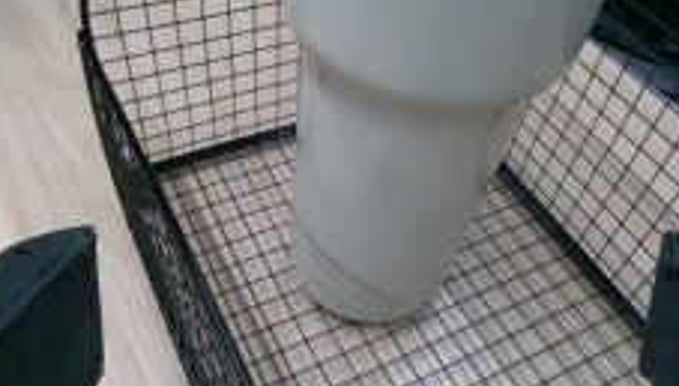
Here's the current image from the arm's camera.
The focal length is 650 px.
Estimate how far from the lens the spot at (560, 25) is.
Approx. 6.9 in

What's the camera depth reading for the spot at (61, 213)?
Approx. 13.0 in

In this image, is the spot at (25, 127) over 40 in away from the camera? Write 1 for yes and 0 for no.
0

